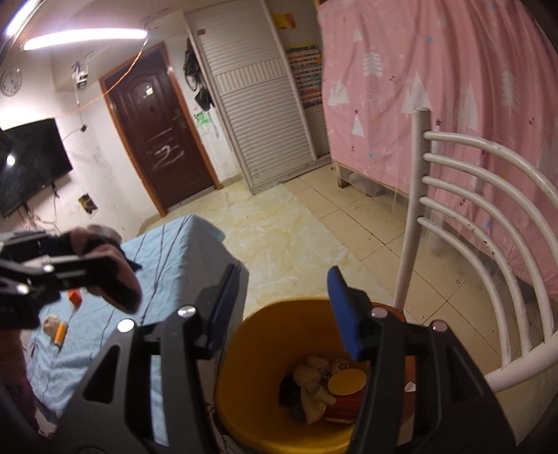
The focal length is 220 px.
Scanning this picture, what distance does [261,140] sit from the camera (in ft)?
6.185

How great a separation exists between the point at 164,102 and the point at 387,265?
8.631 ft

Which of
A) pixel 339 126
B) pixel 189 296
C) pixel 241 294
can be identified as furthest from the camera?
pixel 339 126

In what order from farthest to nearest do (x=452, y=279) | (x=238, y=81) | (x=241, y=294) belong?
(x=238, y=81)
(x=452, y=279)
(x=241, y=294)

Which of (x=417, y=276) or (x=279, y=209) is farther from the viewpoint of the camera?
(x=279, y=209)

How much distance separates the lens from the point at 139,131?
1.942m

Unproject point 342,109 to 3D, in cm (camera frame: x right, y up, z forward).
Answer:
(39.3, 73.0, 124.8)

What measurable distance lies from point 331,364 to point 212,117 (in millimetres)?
2452

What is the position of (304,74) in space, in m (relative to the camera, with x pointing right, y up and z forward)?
(0.215, 1.405, 1.733)

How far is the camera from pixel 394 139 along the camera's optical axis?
97.2cm

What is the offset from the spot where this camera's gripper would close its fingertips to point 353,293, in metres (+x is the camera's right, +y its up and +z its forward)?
(0.031, 0.004, -0.041)

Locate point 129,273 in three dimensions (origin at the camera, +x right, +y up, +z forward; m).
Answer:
(-0.098, -0.034, 0.108)

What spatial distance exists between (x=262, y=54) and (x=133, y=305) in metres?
2.069

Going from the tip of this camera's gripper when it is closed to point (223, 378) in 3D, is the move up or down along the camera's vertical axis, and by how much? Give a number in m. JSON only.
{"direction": "down", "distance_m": 0.171}

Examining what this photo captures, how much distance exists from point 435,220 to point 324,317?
877mm

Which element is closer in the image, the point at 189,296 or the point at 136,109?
the point at 189,296

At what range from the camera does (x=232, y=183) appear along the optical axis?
2.565 metres

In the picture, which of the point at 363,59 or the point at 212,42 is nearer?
the point at 363,59

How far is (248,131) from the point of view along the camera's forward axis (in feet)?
5.923

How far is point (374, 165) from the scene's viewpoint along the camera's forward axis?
1188mm

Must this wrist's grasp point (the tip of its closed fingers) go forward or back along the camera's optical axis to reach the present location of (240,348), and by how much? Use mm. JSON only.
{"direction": "forward", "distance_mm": 139}

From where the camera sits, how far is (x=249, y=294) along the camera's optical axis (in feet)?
3.689

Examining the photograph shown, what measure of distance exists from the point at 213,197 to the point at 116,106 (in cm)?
171.2

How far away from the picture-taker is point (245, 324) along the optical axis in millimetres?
280

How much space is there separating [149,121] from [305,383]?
269.8cm

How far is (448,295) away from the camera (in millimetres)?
725

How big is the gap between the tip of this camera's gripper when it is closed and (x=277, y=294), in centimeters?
101.1
